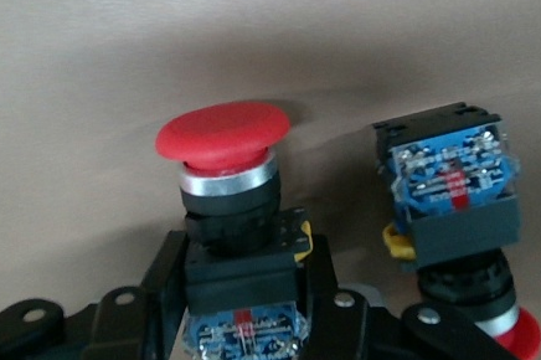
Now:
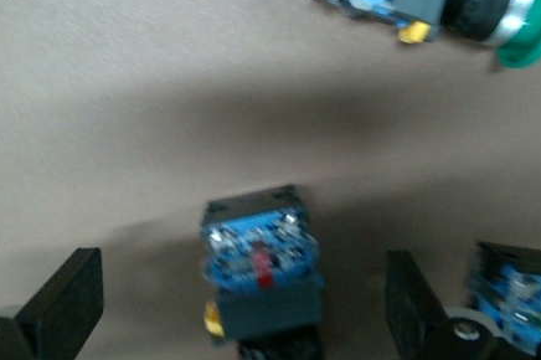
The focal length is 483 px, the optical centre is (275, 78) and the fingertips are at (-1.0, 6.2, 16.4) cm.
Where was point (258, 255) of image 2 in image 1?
[454, 173]
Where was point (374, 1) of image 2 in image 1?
out of view
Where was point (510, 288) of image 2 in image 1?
out of view
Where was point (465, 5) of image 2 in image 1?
out of view
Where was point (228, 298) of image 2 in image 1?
[421, 220]
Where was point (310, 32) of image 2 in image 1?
out of view
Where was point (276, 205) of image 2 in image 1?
[468, 120]
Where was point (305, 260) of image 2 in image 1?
[505, 176]
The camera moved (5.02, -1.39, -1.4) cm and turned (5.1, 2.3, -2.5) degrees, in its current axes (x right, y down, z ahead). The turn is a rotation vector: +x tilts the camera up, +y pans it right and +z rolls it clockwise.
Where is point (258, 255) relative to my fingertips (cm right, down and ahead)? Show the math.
Match in image 1: (454, 173)
Lens distortion: small
Corrected for the turn = (454, 173) rotated by (-5.1, -2.3, 2.5) degrees = (431, 224)
Parallax in x = 431 - 258 = 173 px
Pixels from centre = 431 - 275 = 156 px
Depth = (focal length · move right - pixels from centre · move ahead) / parallax = (483 · 5.02 - 156 · (-1.4)) / 173 = (2424.66 - (-218.4)) / 173 = 2643.06 / 173 = 15.3 cm
Right of the camera = (x - centre x) · depth / focal length = (258 - 275) · 15.3 / 483 = -0.5 cm
Down from the camera = (y - centre y) · depth / focal length = (255 - 78) · 15.3 / 483 = 5.6 cm
Offset = (right, down, depth) - fingertips = (-0.5, 5.6, 15.3) - (-1.0, 6.2, 16.4) = (0.5, -0.6, -1.1) cm
Between the fingers? yes
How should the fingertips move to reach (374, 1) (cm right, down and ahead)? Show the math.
Match in image 1: out of view, so can't triangulate
Depth by eye ≈ 14.9 cm
Right of the camera = (x - centre x) · depth / focal length = (374 - 275) · 14.9 / 483 = 3.1 cm
Down from the camera = (y - centre y) · depth / focal length = (1 - 78) · 14.9 / 483 = -2.4 cm
Offset = (right, down, depth) - fingertips = (3.1, -2.4, 14.9) - (-1.0, 6.2, 16.4) = (4.1, -8.6, -1.5) cm
Between the fingers? no
